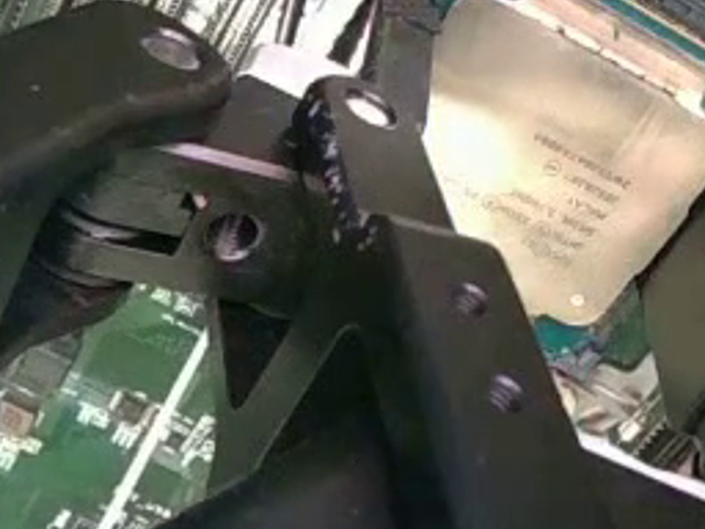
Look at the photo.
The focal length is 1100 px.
Operator: Estimate the extra distance from the camera to the spot at <659, 252> compared with the spot at <172, 252>. (in m)
Robot: 0.048
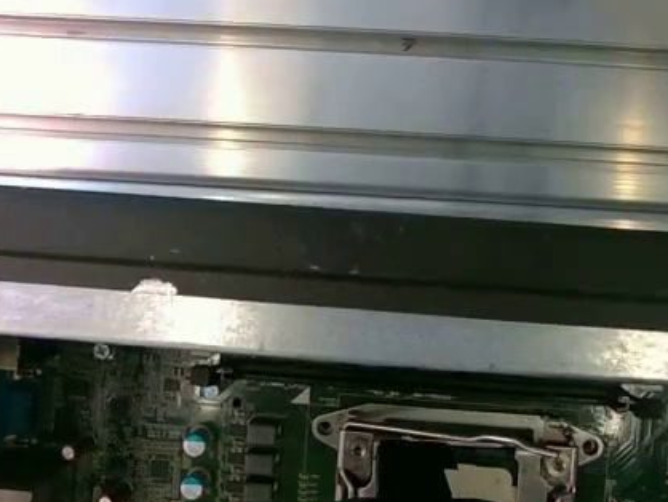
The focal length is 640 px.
Operator: Estimate the extra distance from the camera to the spot at <656, 2> compared with the spot at <630, 325>. (in m)
Robot: 0.167
